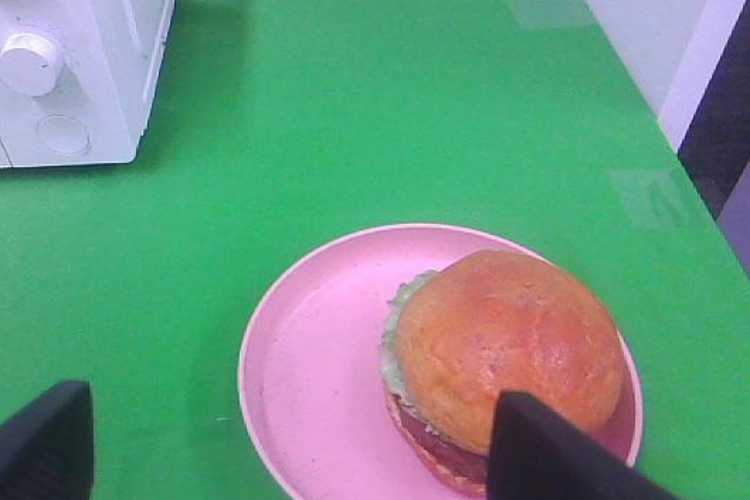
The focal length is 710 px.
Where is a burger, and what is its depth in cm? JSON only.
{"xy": [498, 322], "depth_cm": 31.5}
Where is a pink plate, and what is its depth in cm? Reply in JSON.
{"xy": [323, 435], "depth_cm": 38.4}
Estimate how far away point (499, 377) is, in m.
0.305
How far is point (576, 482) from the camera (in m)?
0.093
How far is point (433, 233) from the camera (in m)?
0.444
